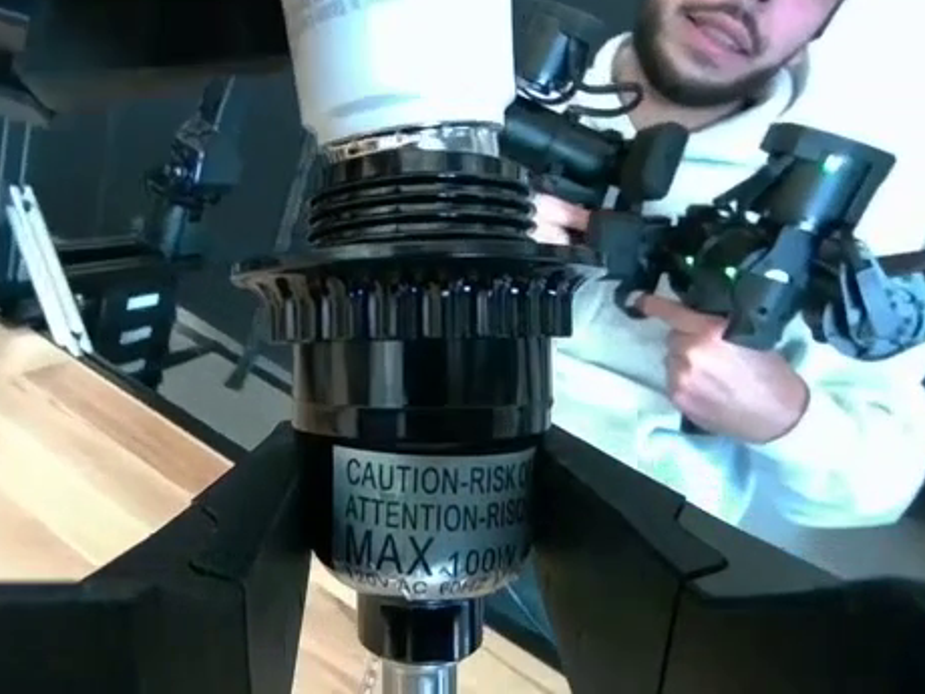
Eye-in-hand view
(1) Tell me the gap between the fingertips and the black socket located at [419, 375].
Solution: 32 mm
